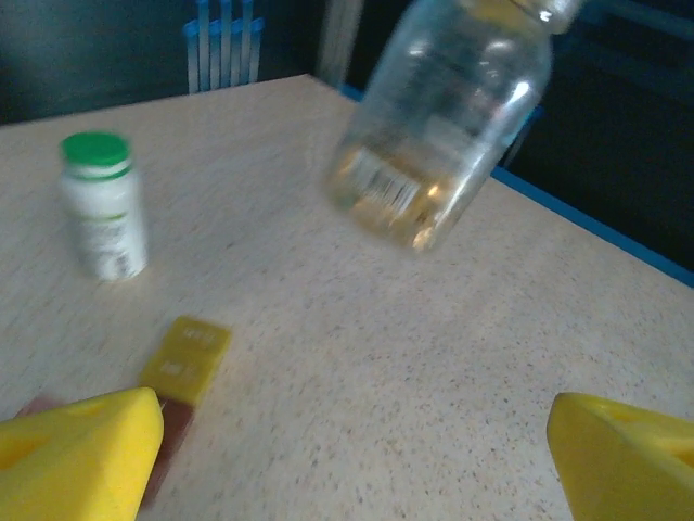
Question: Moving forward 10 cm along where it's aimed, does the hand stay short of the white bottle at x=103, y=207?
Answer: Yes.

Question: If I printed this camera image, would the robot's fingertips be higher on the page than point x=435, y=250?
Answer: No.

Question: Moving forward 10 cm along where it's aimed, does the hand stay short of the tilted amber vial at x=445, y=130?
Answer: No.

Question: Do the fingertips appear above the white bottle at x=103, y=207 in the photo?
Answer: No.

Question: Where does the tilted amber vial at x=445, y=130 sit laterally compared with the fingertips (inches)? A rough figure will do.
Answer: 1 in to the right.

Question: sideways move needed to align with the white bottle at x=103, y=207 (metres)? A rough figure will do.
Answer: 0.17 m to the left or so.

